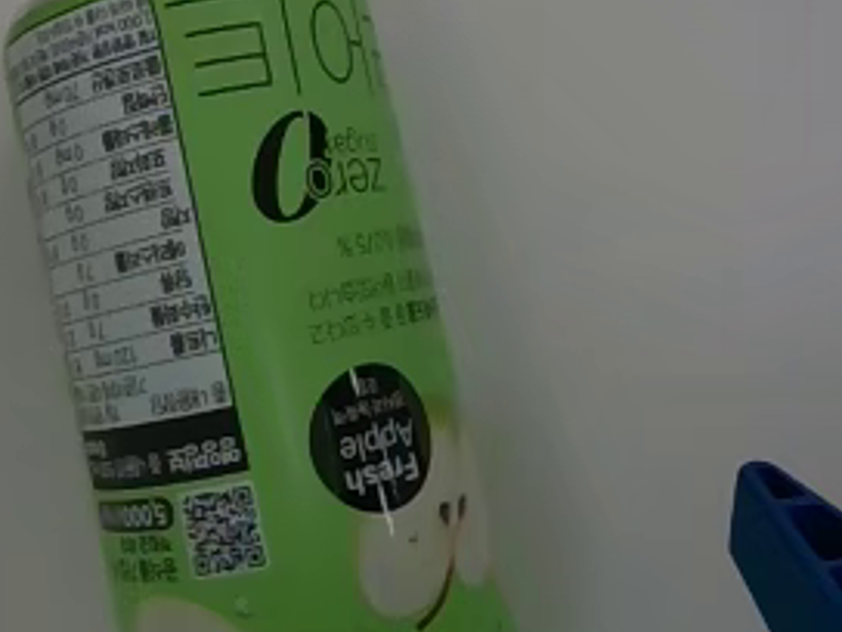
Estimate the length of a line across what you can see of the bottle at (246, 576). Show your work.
Real span ≈ 5.9 cm
Edges: (112, 606), (484, 524)
Apparent span = sqrt((484 - 112)^2 + (606 - 524)^2) = 381 px
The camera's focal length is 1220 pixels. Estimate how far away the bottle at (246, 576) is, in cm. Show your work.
Distance from the camera = focal length * real span / apparent span = 1220 * 5.9 / 381 = 18.9 cm
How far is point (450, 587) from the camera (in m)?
0.180
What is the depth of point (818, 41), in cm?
22.2
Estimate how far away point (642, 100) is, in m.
0.226
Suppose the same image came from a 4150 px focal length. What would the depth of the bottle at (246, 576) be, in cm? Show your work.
Distance from the camera = focal length * real span / apparent span = 4150 * 5.9 / 381 = 64.3 cm
